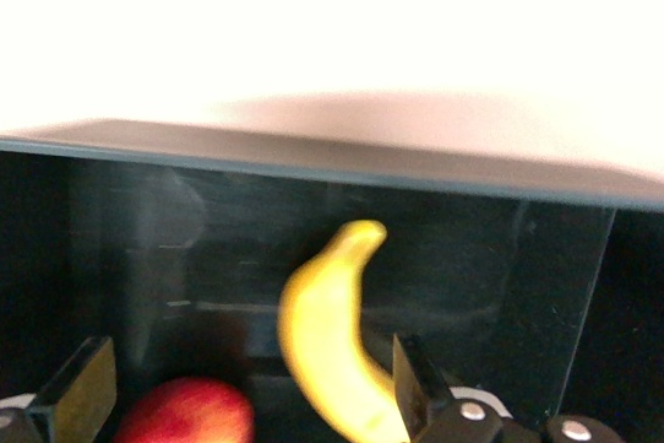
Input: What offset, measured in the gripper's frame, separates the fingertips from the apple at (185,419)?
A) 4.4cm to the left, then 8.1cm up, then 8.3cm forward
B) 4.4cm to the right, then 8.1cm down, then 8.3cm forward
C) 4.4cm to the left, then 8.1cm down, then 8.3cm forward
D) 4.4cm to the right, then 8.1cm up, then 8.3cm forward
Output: C
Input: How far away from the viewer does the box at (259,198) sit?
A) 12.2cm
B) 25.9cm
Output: B
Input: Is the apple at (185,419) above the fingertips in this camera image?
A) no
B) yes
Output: A
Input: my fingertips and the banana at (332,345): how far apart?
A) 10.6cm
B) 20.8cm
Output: A
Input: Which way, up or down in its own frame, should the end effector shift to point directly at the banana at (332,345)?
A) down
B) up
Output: A
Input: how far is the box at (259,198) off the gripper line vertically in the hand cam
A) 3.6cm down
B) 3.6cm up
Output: B
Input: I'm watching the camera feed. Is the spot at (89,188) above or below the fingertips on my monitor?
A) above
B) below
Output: A
